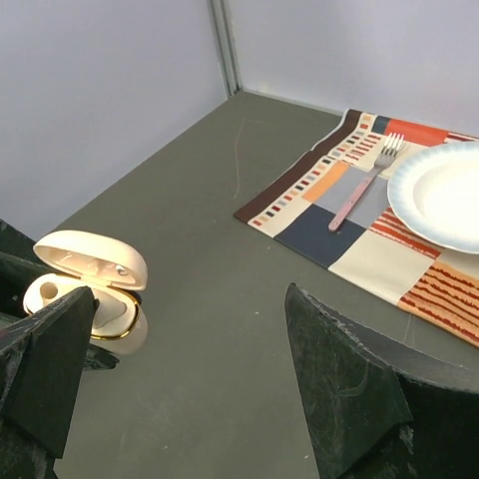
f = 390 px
What distance is the cream case at column 103, row 263 from the robot's fingertips?
4.4 cm

